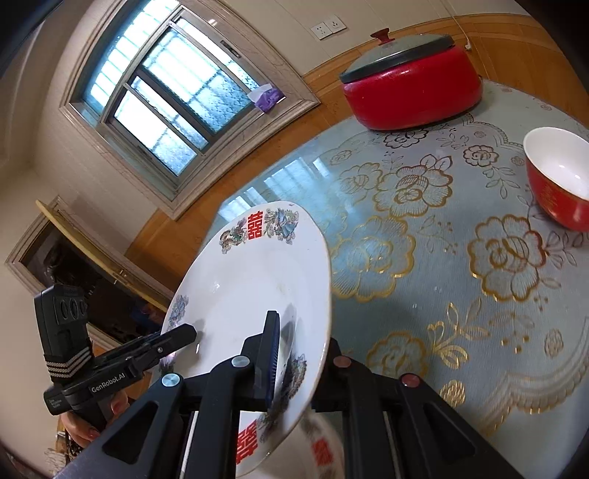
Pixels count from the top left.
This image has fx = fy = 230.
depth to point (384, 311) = 18.9 cm
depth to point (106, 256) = 192.5 cm
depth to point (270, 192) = 56.4 cm
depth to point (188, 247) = 190.8 cm
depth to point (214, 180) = 139.0 cm
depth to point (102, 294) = 244.6 cm
